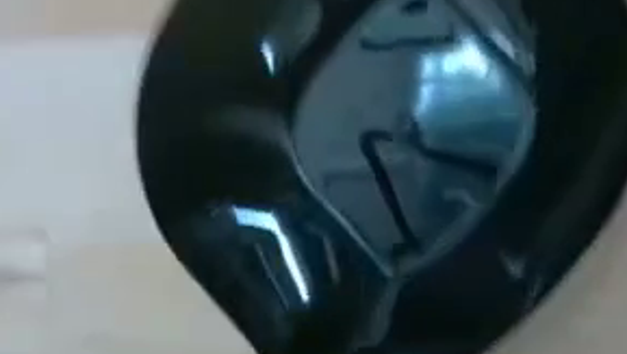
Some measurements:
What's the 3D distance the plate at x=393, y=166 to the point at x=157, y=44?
~4.7cm
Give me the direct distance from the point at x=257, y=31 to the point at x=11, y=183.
~7.8cm
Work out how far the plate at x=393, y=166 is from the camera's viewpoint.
~12.3cm
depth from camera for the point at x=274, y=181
~12.8cm
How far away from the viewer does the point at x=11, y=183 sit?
~17.5cm
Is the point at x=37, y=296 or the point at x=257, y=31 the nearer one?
the point at x=257, y=31
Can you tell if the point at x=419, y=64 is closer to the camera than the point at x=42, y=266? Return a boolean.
true
